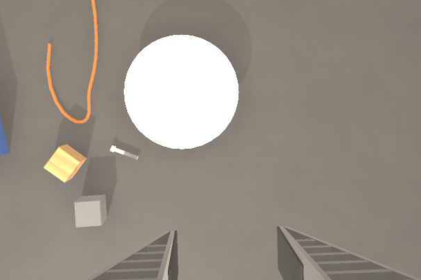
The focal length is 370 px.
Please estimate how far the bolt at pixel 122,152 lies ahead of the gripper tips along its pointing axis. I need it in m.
roughly 0.311 m
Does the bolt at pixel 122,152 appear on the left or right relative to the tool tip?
left
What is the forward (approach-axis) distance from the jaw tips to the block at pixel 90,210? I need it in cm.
roughly 28.6 cm
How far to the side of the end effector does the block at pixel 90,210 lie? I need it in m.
left by 0.137 m
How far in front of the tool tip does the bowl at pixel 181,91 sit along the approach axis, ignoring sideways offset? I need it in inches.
roughly 12.5 in
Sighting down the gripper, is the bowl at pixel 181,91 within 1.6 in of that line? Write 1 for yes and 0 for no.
0
